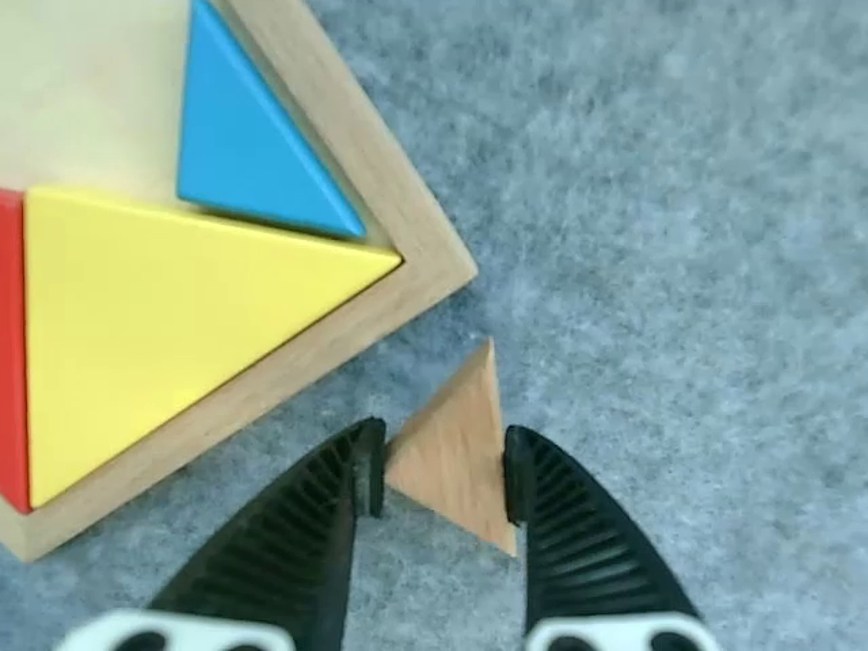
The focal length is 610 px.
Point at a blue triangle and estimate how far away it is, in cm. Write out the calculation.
Location: (243, 134)
Opposite edges: (177, 187), (287, 111)
Size in pixels = √((287 − 177)² + (187 − 111)²) = 134 px
Real size ≈ 2.4 cm
Depth = focal length × real size / size in pixels = 610 × 2.4 / 134 = 10.9 cm
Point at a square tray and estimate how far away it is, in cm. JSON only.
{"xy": [421, 257], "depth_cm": 11.5}
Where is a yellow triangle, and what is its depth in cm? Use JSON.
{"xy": [163, 312], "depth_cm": 11.8}
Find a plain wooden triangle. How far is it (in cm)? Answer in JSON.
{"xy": [455, 455], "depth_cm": 11.2}
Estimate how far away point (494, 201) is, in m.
0.120
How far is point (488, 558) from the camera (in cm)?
14.4
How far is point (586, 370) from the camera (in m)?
0.130
